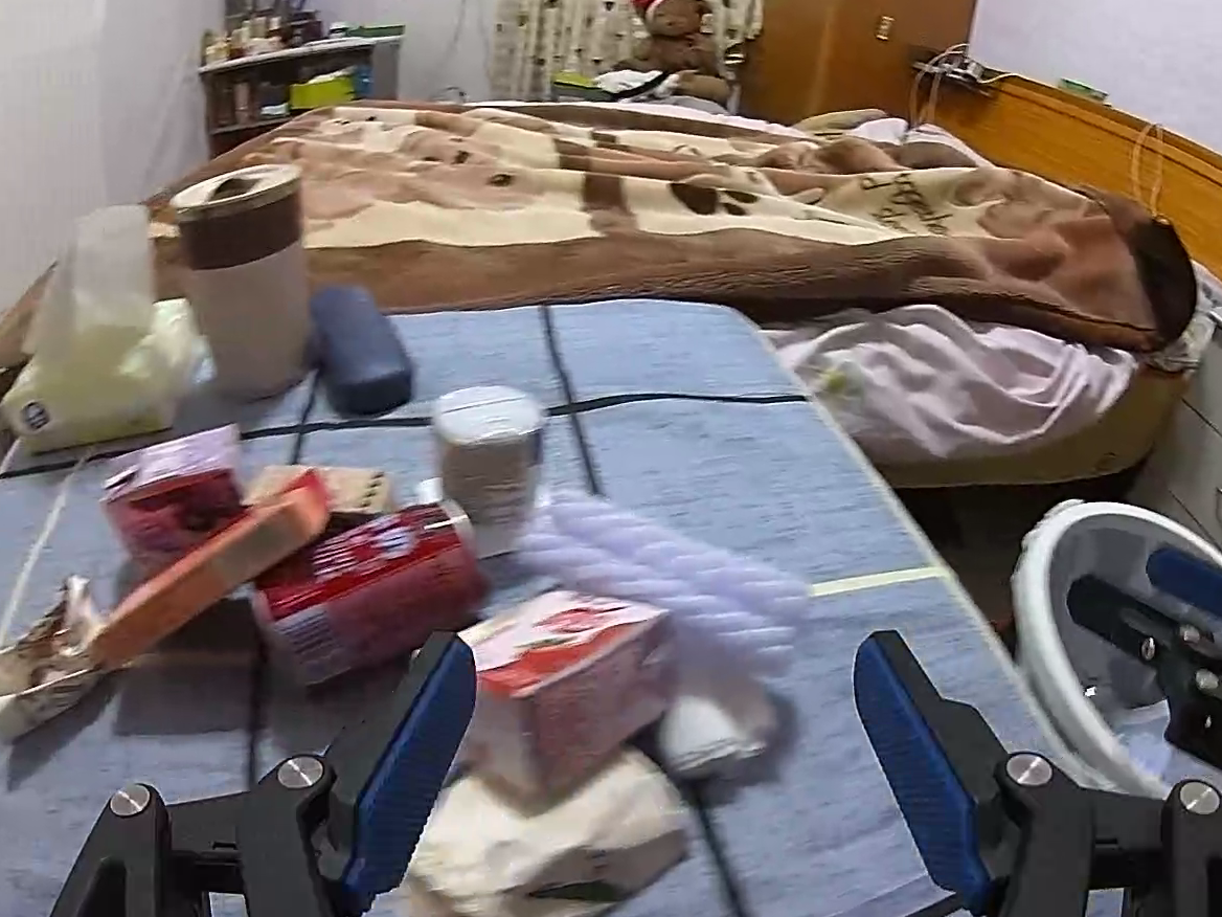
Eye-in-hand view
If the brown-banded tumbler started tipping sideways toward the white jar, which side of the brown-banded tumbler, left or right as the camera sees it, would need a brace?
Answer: right
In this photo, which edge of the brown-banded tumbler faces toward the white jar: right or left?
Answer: right
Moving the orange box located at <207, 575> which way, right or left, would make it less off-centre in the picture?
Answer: right
